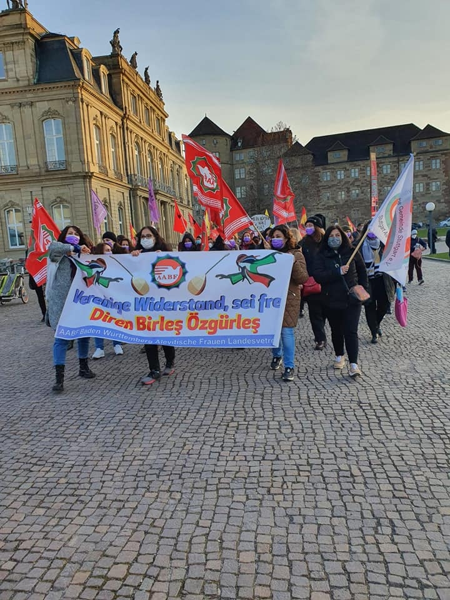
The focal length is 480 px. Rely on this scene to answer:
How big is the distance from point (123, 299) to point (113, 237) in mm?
2580

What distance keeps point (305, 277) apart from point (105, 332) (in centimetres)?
275

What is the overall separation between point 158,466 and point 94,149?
3743 centimetres

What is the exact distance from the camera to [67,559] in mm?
2891

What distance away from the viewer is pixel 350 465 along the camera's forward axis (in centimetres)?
383

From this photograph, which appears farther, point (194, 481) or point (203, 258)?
point (203, 258)

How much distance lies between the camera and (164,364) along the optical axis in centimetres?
746

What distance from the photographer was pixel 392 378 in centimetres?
601

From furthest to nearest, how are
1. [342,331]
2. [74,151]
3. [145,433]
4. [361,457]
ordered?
1. [74,151]
2. [342,331]
3. [145,433]
4. [361,457]

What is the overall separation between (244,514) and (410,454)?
1574 millimetres

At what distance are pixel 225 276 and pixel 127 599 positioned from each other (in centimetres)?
436

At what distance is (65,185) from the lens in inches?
1427

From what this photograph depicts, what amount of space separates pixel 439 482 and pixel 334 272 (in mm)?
3173

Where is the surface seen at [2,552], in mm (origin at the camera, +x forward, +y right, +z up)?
(2992, -1379, -1565)

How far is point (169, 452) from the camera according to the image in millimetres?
4246

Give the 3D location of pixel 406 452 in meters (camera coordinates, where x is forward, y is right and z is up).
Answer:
(4.02, 1.51, -1.27)

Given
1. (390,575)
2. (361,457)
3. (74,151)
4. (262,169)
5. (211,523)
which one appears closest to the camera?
(390,575)

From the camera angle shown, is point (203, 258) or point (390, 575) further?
point (203, 258)

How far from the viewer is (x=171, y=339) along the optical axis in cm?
629

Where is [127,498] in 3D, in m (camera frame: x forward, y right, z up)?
(3.54, -0.71, -1.45)

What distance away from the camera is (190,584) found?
8.63 ft

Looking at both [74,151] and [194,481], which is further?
[74,151]

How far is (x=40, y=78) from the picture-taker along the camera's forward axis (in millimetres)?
35031
